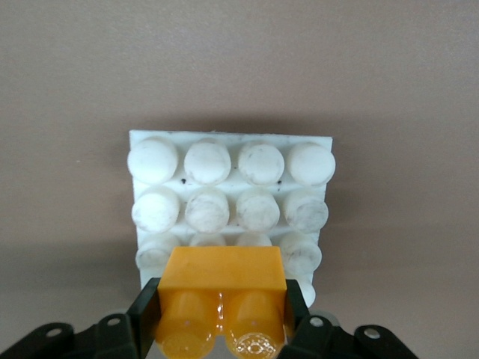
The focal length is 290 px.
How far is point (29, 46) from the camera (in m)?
0.164
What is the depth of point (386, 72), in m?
0.188
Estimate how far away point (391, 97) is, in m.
0.193
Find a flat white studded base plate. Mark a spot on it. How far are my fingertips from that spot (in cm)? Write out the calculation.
Where the fingertips would meet: pixel (223, 292), depth ≈ 16.4 cm
Flat white studded base plate: pixel (233, 203), depth ≈ 19.7 cm
Forward = object depth - fingertip depth = 19.7 - 16.4 = 3.3 cm
Right of the fingertips ≈ 0.4 cm
Down from the fingertips ≈ -4.8 cm
Distance = sqrt(forward^2 + right^2 + down^2) = sqrt(3.3^2 + 0.4^2 + (-4.8)^2) = 5.8 cm
